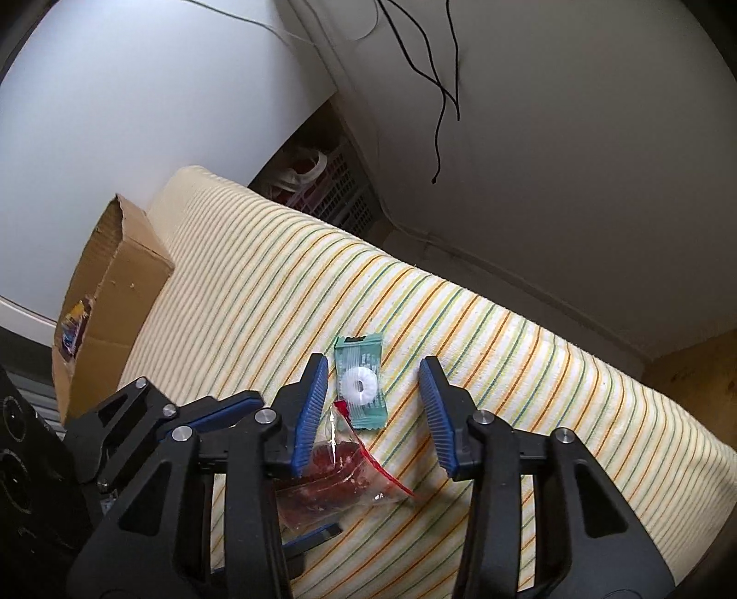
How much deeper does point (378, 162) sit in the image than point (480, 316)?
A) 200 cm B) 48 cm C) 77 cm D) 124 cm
B)

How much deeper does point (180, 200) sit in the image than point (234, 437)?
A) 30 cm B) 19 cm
B)

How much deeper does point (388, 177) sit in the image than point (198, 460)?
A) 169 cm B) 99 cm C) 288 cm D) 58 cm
D)

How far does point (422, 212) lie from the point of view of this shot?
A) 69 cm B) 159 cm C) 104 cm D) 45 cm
A)

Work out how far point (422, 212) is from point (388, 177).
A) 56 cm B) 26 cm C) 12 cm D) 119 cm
C)

